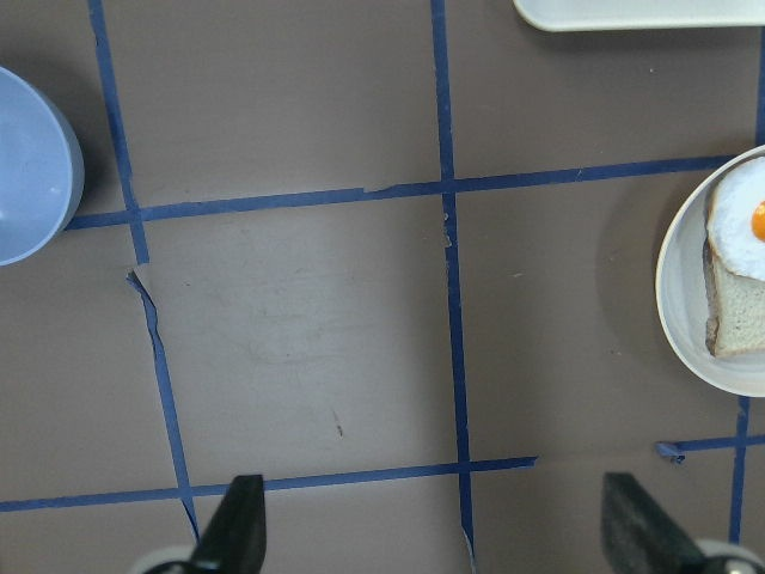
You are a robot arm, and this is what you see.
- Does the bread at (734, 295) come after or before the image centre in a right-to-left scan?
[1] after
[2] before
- [2] before
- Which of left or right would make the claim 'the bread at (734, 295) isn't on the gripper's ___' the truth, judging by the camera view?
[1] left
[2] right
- [1] left
